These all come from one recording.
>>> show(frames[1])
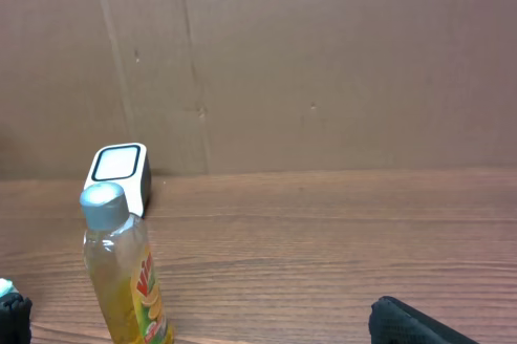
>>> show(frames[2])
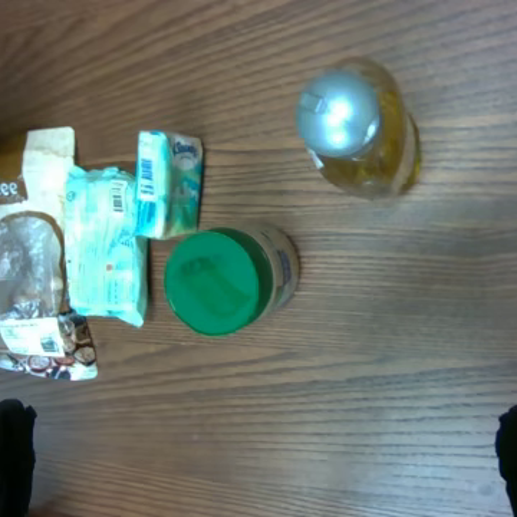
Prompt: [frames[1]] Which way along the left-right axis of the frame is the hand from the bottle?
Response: right

